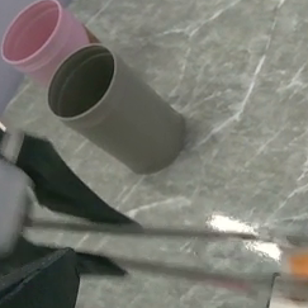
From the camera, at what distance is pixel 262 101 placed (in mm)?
649

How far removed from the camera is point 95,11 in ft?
3.087

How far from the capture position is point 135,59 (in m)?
0.825

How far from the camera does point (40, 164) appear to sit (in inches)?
12.25

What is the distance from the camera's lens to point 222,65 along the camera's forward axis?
2.348ft

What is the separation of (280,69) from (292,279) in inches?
15.62

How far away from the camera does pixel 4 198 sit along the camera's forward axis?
24.2 cm

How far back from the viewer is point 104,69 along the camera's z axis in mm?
654

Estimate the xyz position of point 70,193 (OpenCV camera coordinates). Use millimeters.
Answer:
(-54, 26, 340)

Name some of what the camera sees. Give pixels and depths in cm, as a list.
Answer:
- tall pink cup (37, 30): 77.6 cm
- tall grey cup (113, 106): 58.8 cm

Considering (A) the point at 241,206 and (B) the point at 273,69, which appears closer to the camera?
(A) the point at 241,206

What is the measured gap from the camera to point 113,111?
593mm

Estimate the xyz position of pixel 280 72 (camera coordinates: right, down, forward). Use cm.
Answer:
(16.7, -10.7, 65.3)

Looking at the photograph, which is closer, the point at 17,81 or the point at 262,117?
the point at 262,117

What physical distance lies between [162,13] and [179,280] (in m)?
0.448

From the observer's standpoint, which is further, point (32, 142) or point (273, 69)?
point (273, 69)

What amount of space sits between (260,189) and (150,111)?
0.167m

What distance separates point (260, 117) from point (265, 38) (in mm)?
125
